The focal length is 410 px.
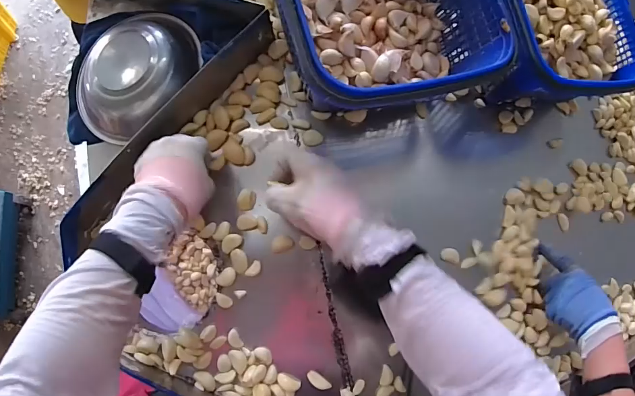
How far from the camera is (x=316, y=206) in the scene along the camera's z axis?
15.52 inches

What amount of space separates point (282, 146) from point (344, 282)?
19.2cm

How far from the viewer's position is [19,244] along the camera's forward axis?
1.157m

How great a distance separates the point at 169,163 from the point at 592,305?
527 millimetres

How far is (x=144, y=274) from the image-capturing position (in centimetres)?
34.7

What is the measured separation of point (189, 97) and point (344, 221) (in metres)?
0.262

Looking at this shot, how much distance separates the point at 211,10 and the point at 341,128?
9.15 inches

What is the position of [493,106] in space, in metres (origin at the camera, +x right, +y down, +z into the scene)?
(0.255, -0.131, 0.550)

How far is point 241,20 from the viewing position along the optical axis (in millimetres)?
480

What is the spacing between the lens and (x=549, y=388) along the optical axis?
0.929ft

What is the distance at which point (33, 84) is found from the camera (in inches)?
48.65

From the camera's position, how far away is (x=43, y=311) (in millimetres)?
261

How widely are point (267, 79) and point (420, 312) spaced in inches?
13.43

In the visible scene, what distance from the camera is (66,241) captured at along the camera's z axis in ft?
1.399

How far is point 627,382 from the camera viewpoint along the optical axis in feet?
1.121

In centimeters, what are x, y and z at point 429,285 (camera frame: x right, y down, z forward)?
(10.0, 7.9, 35.7)

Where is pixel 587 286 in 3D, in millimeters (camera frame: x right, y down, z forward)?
(345, 121, 441)
